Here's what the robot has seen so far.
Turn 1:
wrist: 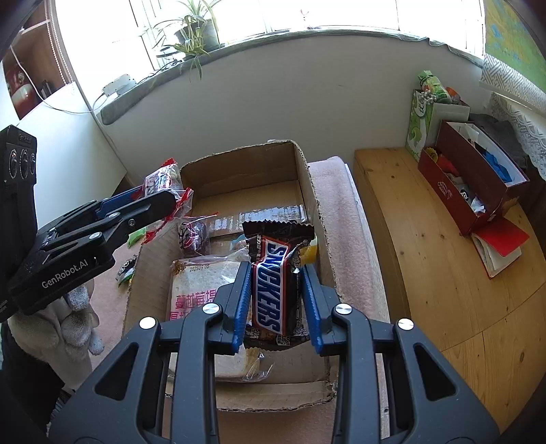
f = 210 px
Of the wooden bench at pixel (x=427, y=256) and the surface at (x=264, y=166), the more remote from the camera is the wooden bench at pixel (x=427, y=256).
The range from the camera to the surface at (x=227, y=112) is 607 mm.
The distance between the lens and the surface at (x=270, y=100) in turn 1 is 579 mm.
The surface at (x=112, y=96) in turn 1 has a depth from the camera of 556 mm.
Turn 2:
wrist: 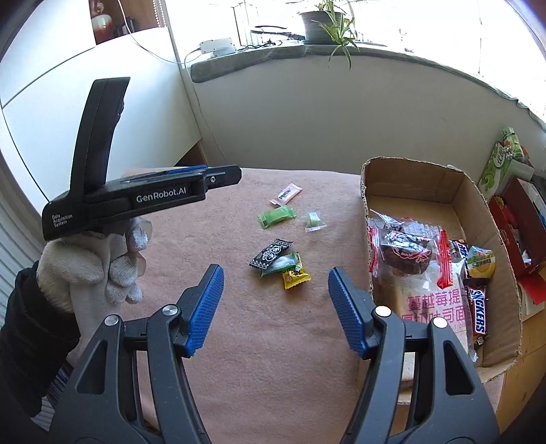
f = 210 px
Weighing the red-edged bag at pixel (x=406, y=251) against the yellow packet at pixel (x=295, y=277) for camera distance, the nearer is the red-edged bag.
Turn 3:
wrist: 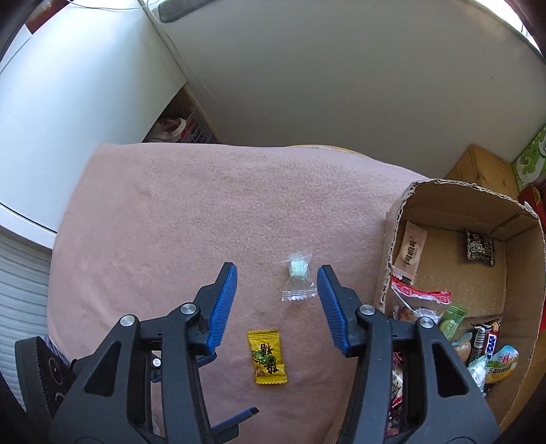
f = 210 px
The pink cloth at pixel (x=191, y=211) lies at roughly 211 mm from the camera.
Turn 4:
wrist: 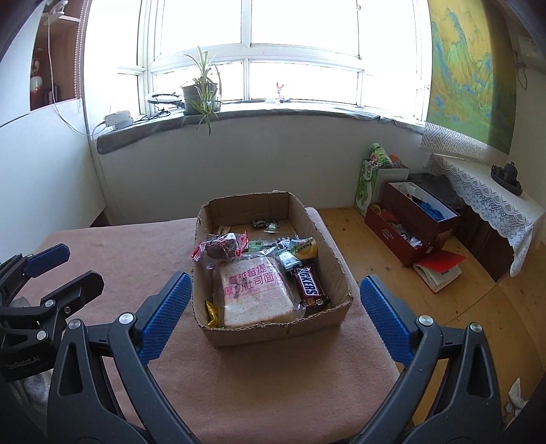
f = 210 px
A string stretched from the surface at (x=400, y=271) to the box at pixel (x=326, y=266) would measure 515 mm.
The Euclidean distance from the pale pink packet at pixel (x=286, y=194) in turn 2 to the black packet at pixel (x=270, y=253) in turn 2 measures 106 mm.
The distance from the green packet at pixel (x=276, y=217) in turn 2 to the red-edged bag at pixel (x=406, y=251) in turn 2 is 172 mm.
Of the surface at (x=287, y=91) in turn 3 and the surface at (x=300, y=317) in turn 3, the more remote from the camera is the surface at (x=287, y=91) in turn 3.
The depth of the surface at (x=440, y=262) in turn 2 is 126 mm.
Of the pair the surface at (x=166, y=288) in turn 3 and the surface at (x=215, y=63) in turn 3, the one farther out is the surface at (x=215, y=63) in turn 3.
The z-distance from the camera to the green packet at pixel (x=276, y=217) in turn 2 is 275 mm.
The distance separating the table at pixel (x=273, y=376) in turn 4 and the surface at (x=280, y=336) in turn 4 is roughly 48 mm.
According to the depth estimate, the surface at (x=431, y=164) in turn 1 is 503 mm from the camera.
